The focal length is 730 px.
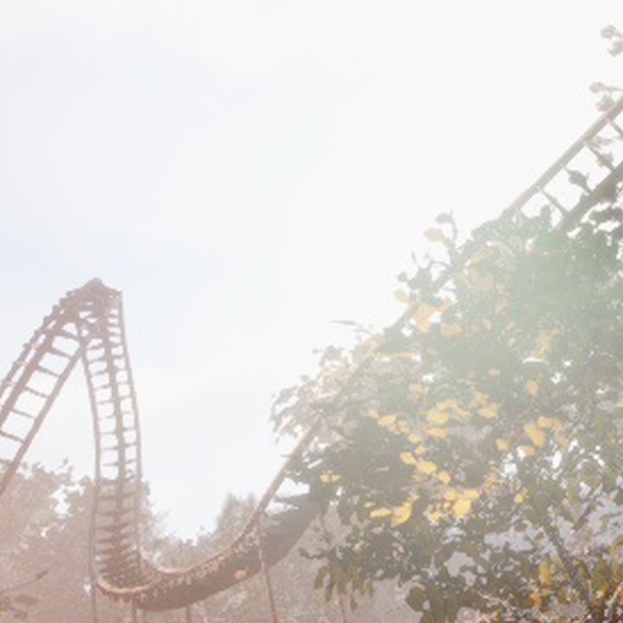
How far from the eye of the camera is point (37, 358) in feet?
109

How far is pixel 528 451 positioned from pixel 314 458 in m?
2.42

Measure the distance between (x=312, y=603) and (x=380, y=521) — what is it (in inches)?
3412

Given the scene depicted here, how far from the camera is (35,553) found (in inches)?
3481

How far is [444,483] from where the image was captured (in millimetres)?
6900

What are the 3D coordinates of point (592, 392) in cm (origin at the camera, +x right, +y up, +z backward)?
(277, -74, -708)

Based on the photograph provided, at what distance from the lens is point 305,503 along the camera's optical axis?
2380 cm

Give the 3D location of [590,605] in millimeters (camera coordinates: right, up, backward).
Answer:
(2672, -2648, -7259)

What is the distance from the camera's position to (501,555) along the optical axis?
727 centimetres

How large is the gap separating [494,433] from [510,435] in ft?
1.63

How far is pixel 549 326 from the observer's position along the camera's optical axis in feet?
21.9

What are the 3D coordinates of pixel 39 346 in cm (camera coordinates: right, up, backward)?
(-1090, -93, -3332)

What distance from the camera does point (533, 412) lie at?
6689 millimetres

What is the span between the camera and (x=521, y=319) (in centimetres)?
662

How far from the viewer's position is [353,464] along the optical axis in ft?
23.3
